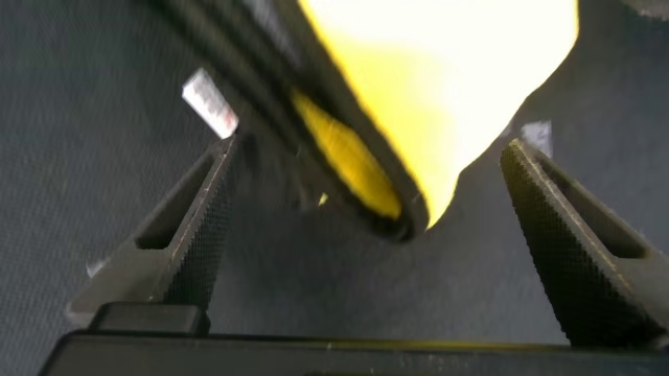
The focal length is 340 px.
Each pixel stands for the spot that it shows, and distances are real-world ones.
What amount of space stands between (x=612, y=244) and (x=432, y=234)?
105 mm

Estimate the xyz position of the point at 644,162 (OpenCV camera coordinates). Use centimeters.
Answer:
(22.8, -1.7, 24.1)

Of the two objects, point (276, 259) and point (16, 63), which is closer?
point (16, 63)

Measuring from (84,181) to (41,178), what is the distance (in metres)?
0.013

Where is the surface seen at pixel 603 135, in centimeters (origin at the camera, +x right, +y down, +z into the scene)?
(18.0, -3.4, 21.9)

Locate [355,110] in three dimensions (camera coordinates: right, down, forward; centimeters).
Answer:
(0.8, -2.2, 9.9)

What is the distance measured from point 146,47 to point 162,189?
52mm

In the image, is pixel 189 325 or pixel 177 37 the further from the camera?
pixel 177 37

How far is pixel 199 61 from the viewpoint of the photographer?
0.413 ft

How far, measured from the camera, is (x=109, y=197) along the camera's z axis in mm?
126

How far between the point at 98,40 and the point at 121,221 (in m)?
0.065

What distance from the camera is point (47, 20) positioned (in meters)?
0.108

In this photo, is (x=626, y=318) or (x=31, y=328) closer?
(x=626, y=318)

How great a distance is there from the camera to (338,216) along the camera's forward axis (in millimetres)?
161

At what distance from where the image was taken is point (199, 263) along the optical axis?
0.288 feet

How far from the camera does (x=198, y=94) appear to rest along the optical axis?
0.126 metres

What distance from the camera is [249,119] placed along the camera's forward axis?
13.5cm

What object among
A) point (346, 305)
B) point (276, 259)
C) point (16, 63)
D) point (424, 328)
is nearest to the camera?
point (16, 63)

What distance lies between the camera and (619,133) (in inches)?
8.83

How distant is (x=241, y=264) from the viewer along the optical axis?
0.150m

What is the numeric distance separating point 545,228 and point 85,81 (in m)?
0.155

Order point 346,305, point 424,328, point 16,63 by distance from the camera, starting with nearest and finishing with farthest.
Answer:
point 16,63 < point 346,305 < point 424,328
